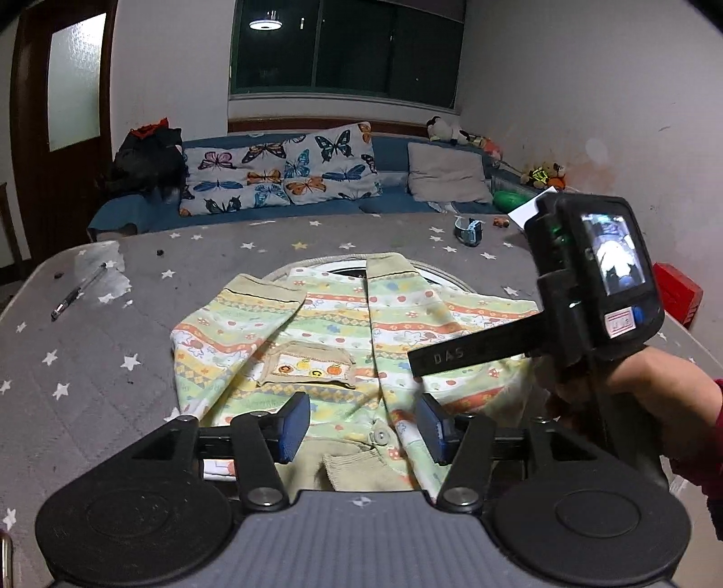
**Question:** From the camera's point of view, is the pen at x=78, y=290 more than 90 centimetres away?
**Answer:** Nope.

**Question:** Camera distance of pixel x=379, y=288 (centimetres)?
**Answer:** 40.5 centimetres.

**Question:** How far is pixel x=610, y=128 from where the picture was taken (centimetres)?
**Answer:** 140.4 centimetres.

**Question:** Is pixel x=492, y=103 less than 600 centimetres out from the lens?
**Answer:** Yep.

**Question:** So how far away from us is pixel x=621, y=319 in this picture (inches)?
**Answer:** 5.0 inches.

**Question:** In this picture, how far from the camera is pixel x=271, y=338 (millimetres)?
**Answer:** 326 millimetres.

